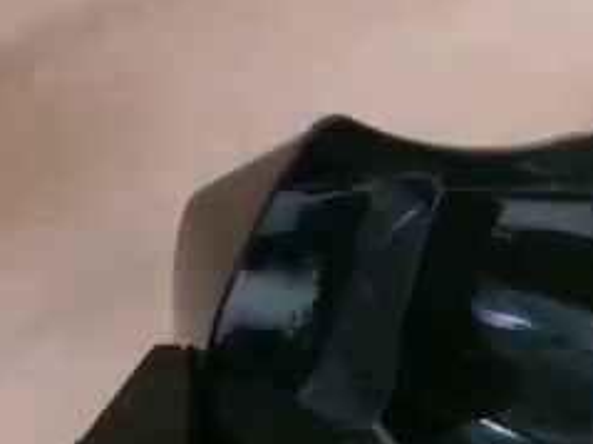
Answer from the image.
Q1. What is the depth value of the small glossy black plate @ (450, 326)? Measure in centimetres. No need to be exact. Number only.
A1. 13

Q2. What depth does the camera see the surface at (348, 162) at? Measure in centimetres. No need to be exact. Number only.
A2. 12

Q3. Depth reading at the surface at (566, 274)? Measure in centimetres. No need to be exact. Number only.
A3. 14

